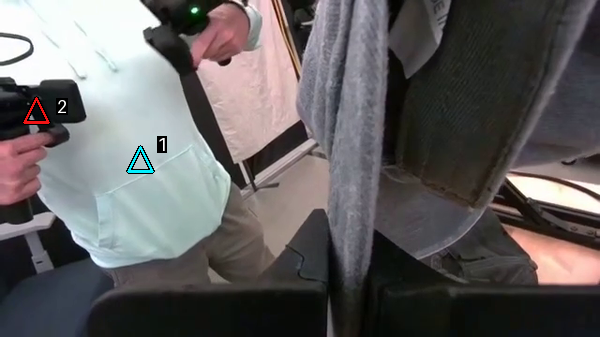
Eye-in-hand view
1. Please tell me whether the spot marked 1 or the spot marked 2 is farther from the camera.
the spot marked 1
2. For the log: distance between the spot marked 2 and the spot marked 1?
0.197 meters
